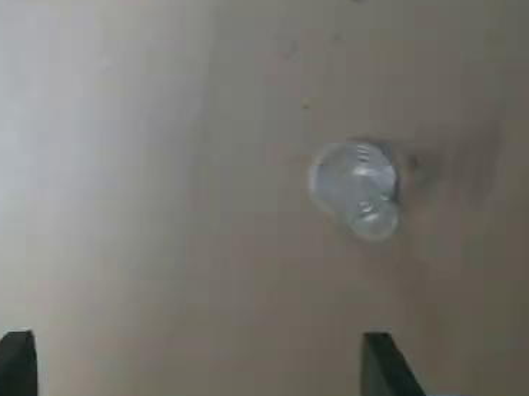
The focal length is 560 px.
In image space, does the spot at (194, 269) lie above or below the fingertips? above
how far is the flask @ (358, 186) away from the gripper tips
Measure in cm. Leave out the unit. 43.9
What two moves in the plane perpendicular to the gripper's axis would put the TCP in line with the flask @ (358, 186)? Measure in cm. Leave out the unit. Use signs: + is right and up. 13.6, -3.6
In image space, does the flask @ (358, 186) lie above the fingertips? yes
